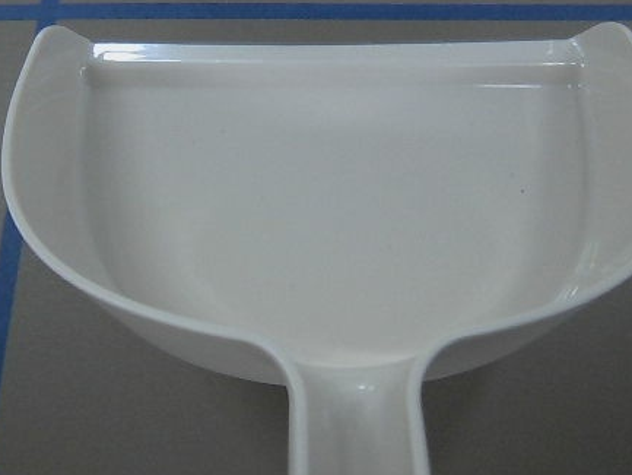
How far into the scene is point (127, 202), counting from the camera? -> About 25.5 cm.
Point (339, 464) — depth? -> I'd estimate 14.7 cm.
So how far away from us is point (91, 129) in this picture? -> It's roughly 26.3 cm from the lens.
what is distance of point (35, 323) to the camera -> Estimated at 30.7 cm.
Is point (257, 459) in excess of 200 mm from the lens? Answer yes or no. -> Yes.
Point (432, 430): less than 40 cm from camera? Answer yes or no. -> Yes.
